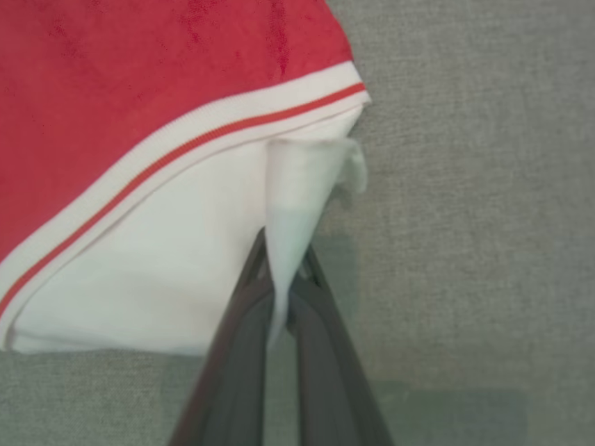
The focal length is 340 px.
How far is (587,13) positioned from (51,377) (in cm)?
23.8

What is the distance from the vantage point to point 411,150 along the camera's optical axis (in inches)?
4.61

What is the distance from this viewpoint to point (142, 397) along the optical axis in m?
0.122

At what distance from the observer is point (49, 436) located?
0.123 meters

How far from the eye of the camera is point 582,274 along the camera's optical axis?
11.6 cm

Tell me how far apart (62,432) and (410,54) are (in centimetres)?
19.0

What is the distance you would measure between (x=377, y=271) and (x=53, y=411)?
0.432ft

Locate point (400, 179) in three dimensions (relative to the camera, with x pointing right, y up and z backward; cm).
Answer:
(3.5, 1.5, -11.7)

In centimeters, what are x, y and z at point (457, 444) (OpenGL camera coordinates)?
(5.6, -7.8, -12.0)

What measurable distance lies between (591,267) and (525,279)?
2.2 cm

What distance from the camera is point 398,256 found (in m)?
0.118

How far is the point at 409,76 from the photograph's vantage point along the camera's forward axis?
0.120 m

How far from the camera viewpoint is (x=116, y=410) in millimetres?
123

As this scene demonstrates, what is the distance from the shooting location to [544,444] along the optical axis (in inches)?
4.68

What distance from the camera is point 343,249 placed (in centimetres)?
11.8

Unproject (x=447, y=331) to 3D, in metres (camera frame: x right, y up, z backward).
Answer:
(0.051, -0.037, -0.118)
